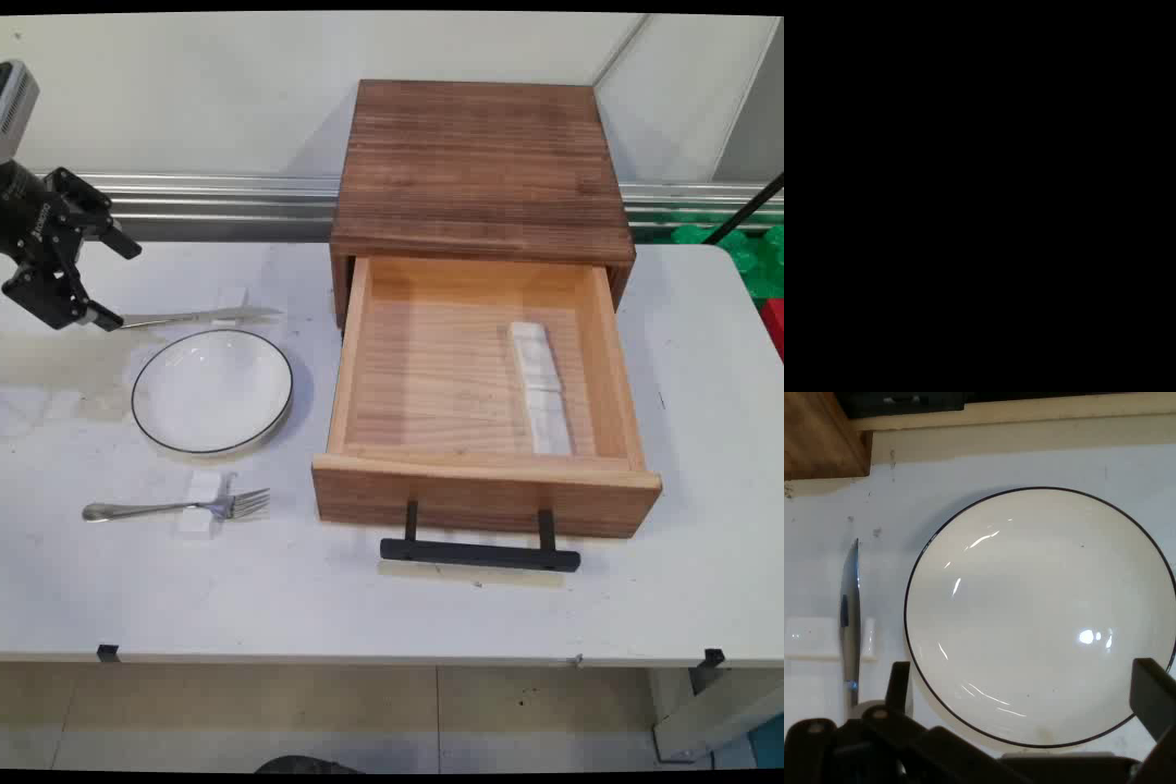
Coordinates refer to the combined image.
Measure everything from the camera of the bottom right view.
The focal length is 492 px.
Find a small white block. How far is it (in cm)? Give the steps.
Position in the image: (814, 639)
Edge pixels: (785, 638), (839, 639)
Size in the image = sqrt((839 - 785)^2 + (639 - 638)^2) = 54 px
Physical size ≈ 4.3 cm
Depth = focal length * physical size / size in the image = 492 * 4.3 / 54 = 39.2 cm
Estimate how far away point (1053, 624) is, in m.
0.360
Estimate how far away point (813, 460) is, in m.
0.405
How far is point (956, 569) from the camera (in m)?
0.376
